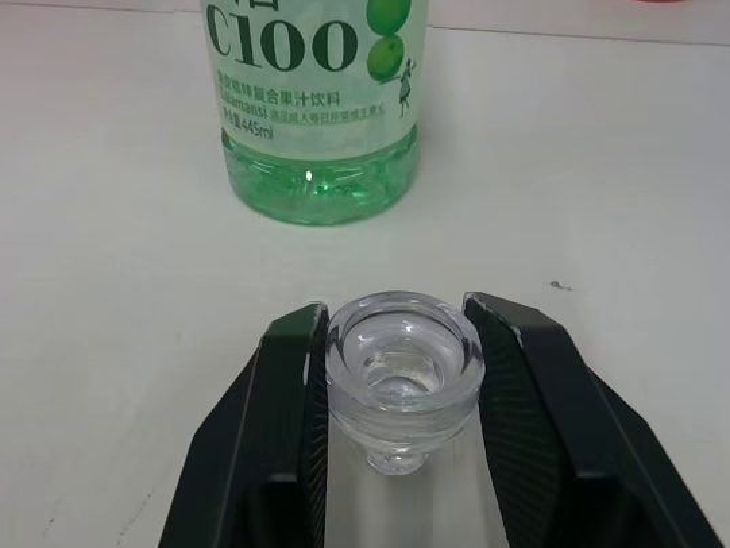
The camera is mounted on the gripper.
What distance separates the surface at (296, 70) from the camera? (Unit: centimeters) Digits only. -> 13.0
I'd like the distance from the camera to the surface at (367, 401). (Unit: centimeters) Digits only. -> 8.3
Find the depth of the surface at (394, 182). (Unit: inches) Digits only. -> 6.3
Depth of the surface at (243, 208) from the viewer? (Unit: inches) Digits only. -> 6.5
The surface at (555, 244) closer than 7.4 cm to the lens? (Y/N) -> N.
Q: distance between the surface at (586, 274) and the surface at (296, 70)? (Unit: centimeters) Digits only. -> 9.5
